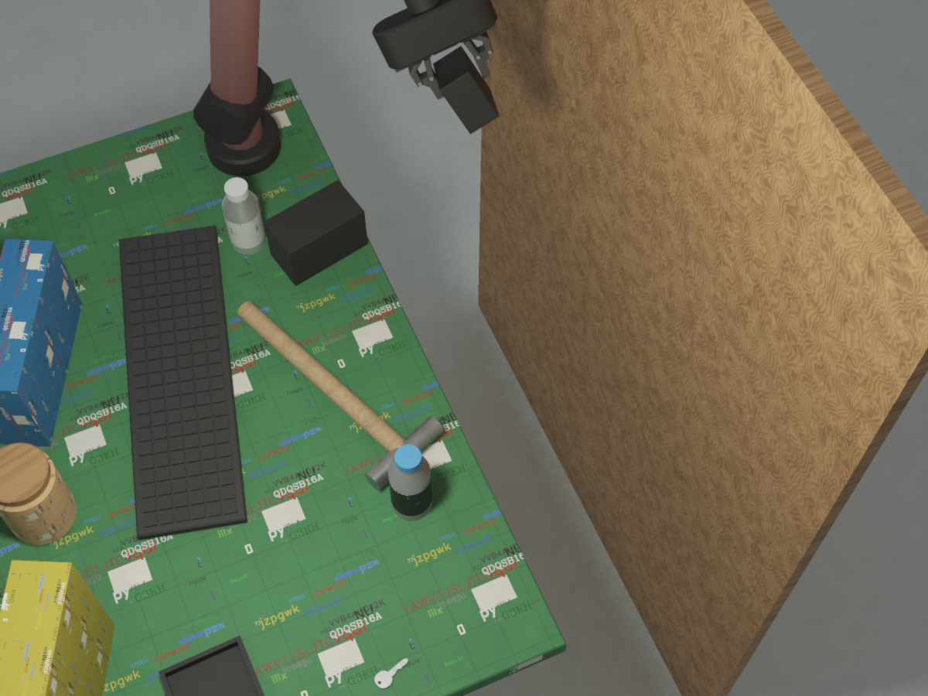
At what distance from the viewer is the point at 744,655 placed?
1.980 meters

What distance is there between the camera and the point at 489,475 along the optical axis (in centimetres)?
258.8

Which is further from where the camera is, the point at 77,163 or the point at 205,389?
the point at 77,163

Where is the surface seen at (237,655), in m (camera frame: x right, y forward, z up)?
(-0.259, 1.542, -0.350)

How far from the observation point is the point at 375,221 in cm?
288.2

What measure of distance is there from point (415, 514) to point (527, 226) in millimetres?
762

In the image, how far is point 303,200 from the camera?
1767 mm

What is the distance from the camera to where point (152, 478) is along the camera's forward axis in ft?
5.368

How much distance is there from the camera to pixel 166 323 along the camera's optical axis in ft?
5.725

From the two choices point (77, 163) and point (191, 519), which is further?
point (77, 163)

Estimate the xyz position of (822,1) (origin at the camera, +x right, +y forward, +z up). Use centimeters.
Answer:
(84.8, 320.0, 82.1)

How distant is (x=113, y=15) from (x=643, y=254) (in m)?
1.876

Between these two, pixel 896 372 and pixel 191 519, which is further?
pixel 191 519

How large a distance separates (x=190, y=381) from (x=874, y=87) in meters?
1.974

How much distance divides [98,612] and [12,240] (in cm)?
47.6

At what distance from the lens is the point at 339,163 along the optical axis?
2.959 meters

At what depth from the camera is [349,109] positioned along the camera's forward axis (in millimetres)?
3035
